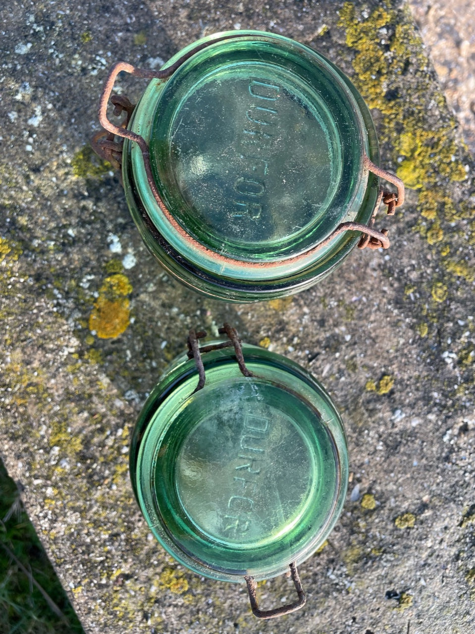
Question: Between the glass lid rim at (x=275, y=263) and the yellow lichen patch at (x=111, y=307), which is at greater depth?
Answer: yellow lichen patch

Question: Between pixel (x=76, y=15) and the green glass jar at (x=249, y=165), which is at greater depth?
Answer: pixel (x=76, y=15)

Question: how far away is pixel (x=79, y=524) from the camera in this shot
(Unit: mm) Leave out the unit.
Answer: 391

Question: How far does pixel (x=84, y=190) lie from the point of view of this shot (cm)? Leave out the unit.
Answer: 39.1

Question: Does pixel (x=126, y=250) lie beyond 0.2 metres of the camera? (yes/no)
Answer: Yes.

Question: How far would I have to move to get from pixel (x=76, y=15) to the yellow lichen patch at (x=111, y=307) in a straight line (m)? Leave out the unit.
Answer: 0.159

